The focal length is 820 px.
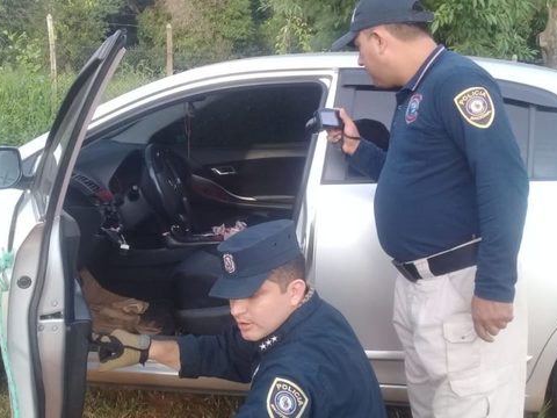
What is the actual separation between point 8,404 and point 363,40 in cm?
208

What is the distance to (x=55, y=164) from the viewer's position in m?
2.40

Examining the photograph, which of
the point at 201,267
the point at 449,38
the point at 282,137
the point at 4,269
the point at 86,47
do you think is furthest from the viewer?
the point at 86,47

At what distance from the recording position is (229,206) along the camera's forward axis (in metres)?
5.08

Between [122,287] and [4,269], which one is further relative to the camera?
[122,287]

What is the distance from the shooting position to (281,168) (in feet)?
17.4

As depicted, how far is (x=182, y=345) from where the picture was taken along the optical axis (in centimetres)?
230

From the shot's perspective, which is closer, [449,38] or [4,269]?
[4,269]

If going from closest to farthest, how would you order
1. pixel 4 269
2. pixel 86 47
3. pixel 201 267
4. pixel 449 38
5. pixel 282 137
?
pixel 4 269 < pixel 201 267 < pixel 282 137 < pixel 449 38 < pixel 86 47

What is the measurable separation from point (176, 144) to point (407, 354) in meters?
2.81

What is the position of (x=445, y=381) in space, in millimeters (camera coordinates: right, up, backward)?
(499, -516, -2458)

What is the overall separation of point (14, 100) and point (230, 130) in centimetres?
459

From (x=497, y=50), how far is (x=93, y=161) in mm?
3682

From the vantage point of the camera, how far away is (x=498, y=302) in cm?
220

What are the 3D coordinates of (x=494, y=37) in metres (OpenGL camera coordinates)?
(1.70, 1.35, -6.46)

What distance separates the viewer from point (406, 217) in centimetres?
240

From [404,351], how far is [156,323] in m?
1.36

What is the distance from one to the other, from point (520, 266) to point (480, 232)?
13.5 inches

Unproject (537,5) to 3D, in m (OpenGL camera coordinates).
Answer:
(2.48, 1.95, -7.88)

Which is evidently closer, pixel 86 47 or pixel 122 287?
pixel 122 287

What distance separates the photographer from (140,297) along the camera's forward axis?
389 centimetres

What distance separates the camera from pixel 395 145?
242cm

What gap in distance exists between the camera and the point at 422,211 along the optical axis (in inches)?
92.9
